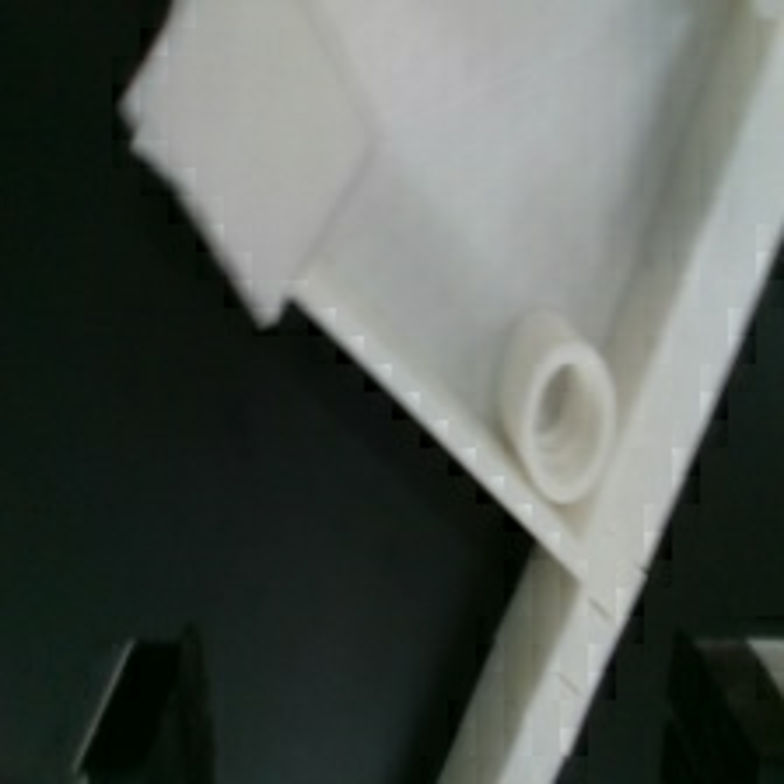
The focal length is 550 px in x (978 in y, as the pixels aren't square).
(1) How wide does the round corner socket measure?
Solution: 0.038 m
